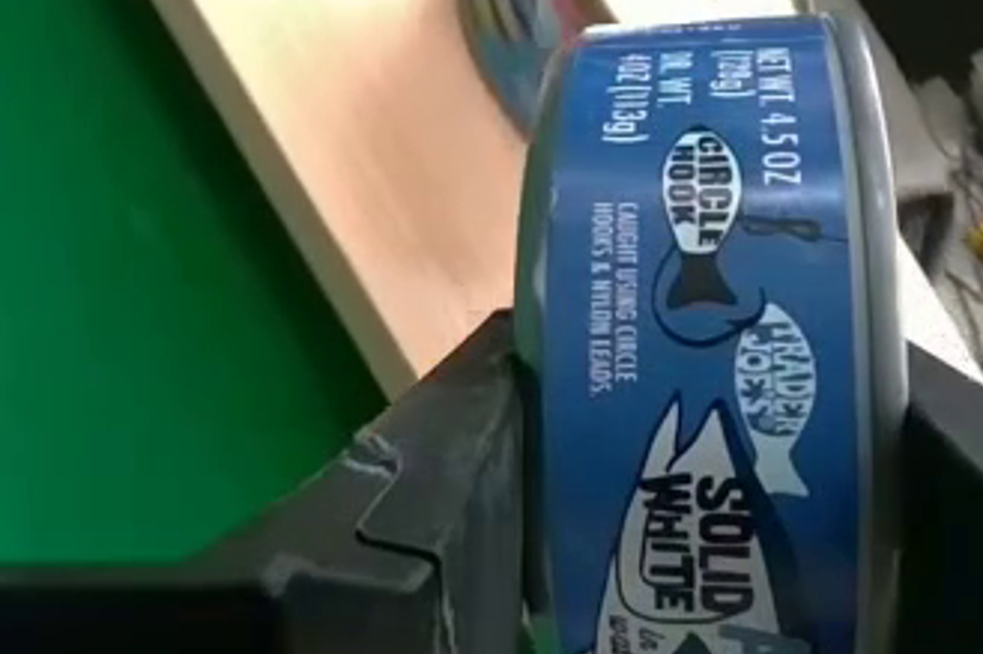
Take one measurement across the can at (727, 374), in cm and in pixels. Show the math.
Real size ≈ 3.3 cm
Edge pixels: (533, 374), (903, 374)
Size in the image = 903 - 533 = 370 px
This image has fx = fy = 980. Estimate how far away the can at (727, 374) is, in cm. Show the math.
Depth = focal length * real size / size in the image = 980 * 3.3 / 370 = 8.7 cm
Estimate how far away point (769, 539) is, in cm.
8.4
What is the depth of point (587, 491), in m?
0.09
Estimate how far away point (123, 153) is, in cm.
21.2
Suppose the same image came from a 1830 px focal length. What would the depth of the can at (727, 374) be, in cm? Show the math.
Depth = focal length * real size / size in the image = 1830 * 3.3 / 370 = 16.3 cm
